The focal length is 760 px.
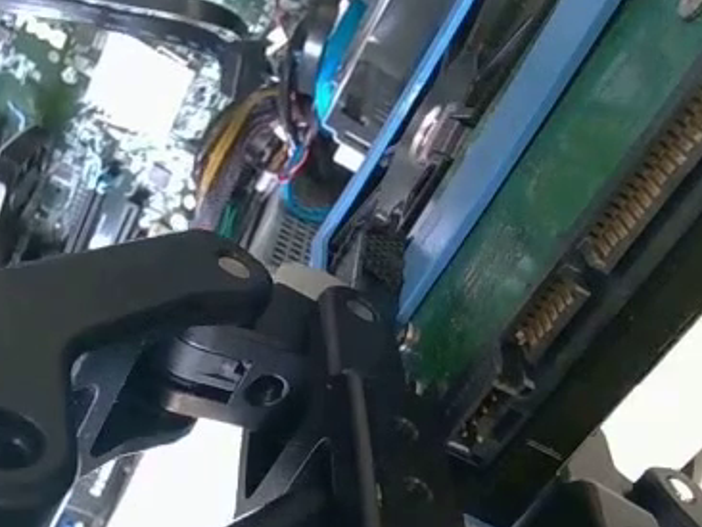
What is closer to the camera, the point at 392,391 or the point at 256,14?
the point at 392,391

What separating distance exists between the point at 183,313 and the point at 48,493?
3.5cm

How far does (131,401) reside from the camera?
102mm

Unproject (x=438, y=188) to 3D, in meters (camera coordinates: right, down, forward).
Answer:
(0.018, -0.015, 0.154)

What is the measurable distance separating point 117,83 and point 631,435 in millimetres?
408

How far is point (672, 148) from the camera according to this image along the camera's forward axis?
91 millimetres

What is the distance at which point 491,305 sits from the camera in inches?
4.47

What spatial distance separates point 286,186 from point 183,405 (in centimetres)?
24.4

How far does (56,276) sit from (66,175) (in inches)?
14.71

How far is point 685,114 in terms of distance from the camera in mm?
90

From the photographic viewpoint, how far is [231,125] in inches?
13.83

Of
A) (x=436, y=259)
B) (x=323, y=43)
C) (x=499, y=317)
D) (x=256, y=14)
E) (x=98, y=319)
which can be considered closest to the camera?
(x=98, y=319)

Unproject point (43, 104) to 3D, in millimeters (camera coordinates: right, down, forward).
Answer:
(-163, -84, 421)

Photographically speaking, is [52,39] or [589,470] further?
[52,39]

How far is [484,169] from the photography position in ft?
0.439

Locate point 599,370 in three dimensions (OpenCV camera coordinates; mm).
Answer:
(33, 14, 100)

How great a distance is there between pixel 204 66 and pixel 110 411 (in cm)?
33.5

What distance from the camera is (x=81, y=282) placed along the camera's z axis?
0.293ft

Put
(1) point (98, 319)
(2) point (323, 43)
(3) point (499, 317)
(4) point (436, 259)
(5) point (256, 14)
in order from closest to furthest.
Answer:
(1) point (98, 319)
(3) point (499, 317)
(4) point (436, 259)
(2) point (323, 43)
(5) point (256, 14)

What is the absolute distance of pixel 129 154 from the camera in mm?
429

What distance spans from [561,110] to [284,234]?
217 mm

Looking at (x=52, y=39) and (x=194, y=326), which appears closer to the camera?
(x=194, y=326)

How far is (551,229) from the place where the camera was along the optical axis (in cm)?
10.7
